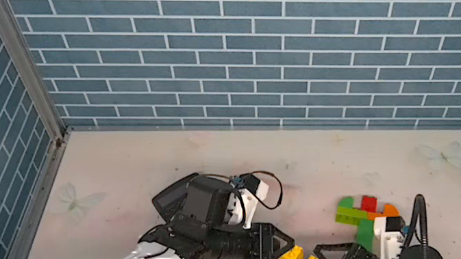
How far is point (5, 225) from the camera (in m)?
1.056
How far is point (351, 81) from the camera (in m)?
1.162
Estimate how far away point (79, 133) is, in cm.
123.5
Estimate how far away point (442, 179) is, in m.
1.169
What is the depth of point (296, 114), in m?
1.244
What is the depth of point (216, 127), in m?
1.263
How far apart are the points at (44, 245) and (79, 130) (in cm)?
33.0
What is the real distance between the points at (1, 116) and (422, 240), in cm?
87.3
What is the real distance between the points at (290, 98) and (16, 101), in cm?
61.1
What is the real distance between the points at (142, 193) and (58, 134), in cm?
31.8
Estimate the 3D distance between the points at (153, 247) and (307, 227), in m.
0.471
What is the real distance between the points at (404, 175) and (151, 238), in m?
0.669
